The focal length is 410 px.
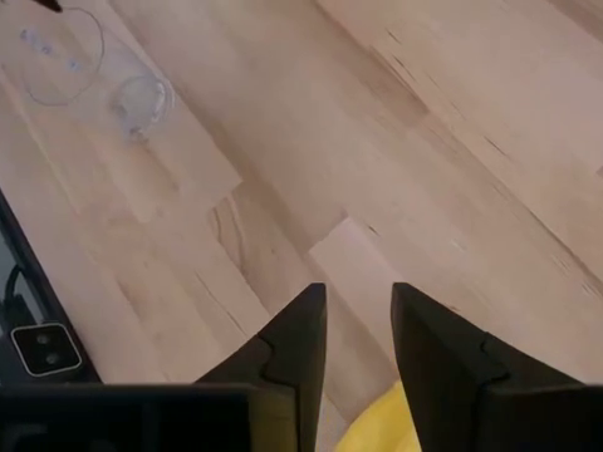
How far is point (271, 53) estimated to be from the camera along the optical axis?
0.341 meters

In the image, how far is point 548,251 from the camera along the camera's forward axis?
0.830 ft

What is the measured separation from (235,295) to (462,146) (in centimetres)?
20.0

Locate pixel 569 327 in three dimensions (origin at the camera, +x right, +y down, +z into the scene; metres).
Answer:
(0.167, 0.063, 0.243)

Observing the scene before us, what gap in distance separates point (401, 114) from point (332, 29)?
95 millimetres

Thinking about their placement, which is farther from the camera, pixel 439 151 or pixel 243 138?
pixel 243 138

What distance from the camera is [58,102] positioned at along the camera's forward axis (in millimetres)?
408

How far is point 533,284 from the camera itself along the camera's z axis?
25.3 cm

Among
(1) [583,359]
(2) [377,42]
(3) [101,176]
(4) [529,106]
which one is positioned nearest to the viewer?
(1) [583,359]

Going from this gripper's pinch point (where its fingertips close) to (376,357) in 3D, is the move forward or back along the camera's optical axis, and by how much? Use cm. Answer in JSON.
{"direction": "forward", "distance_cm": 16.8}

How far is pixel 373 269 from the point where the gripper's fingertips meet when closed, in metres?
0.181

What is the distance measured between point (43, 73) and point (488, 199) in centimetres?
43.3

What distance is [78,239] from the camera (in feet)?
1.222

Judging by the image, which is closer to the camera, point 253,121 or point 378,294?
point 378,294

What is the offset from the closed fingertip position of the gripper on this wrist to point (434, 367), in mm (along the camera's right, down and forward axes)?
(8, 8, -32)

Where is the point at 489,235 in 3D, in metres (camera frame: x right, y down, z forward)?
(0.126, 0.006, 0.266)

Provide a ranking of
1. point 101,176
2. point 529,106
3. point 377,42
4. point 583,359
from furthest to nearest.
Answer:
point 101,176, point 377,42, point 529,106, point 583,359

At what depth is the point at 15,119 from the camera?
0.422 metres

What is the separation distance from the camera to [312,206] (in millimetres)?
308

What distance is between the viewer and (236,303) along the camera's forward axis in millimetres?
314

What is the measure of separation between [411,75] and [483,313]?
0.582 ft

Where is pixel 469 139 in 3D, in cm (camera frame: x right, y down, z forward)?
(11.8, -6.0, 27.9)

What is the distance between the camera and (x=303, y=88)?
326 mm

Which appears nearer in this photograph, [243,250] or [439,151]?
[439,151]

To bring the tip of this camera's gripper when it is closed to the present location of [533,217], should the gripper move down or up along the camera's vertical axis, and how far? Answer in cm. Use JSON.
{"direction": "up", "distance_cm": 2.4}

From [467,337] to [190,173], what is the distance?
0.306 metres

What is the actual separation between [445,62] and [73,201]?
0.338 meters
